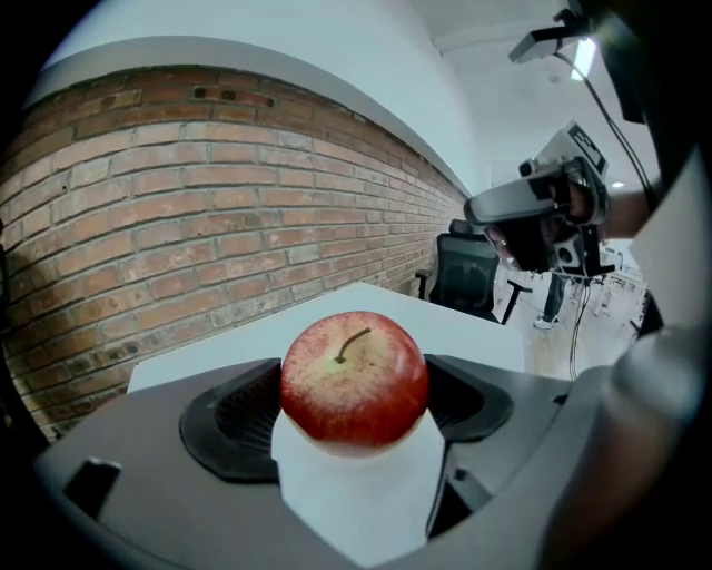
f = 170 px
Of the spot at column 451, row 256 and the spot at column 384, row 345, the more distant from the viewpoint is the spot at column 451, row 256.
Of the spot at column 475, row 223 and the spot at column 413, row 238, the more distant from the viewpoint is the spot at column 413, row 238.
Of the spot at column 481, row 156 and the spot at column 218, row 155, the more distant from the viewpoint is the spot at column 481, row 156.
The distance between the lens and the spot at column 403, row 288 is 1.069 m.
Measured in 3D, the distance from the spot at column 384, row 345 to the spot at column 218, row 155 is 0.505 m.
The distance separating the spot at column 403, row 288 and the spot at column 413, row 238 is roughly 0.332 m.
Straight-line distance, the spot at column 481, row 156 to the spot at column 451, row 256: 2.347 m.
